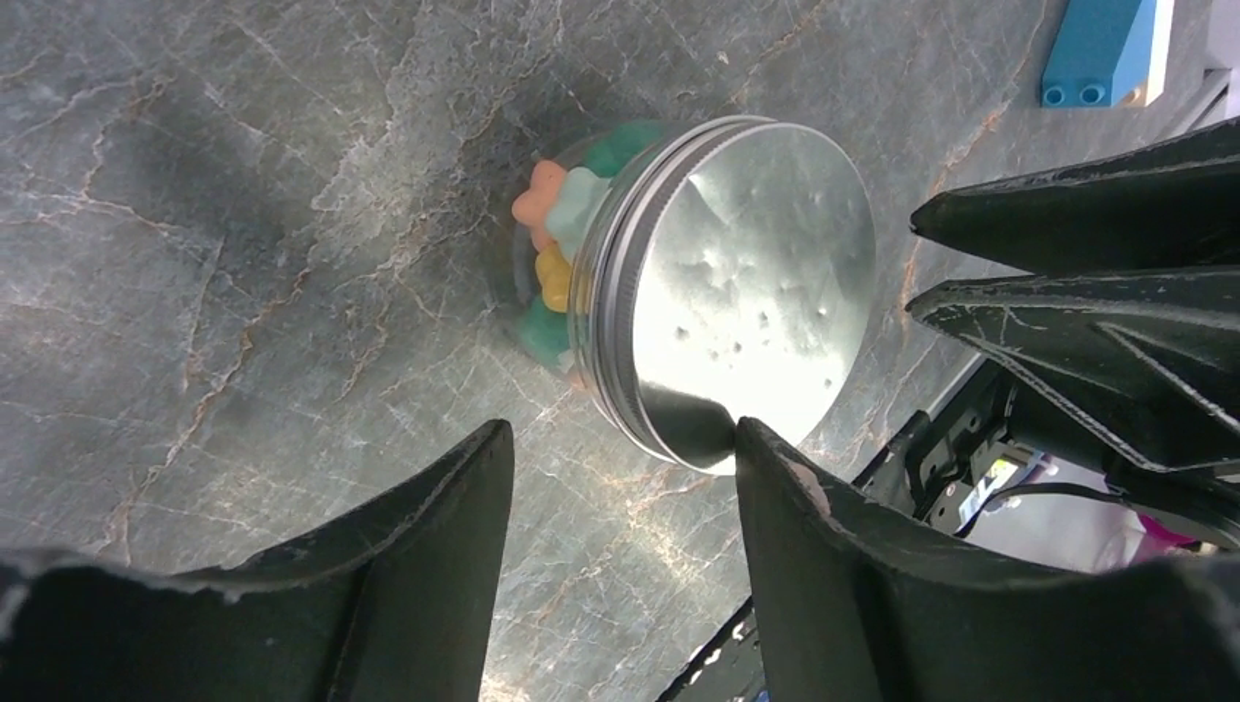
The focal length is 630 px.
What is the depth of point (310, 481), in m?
0.17
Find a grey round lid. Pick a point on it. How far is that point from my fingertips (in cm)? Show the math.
Where the fingertips would meet: pixel (621, 432), depth ≈ 14.9 cm
Grey round lid: pixel (742, 300), depth ≈ 13.9 cm
Forward = object depth - fingertip depth = 13.9 - 14.9 = -1.0 cm
Right of the fingertips ≈ 2.6 cm
Down from the fingertips ≈ -3.0 cm
Straight-line distance = √(forward² + right² + down²) = √((-1.0)² + 2.6² + (-3.0)²) = 4.1 cm
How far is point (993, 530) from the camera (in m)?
0.44
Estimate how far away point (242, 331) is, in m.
0.15
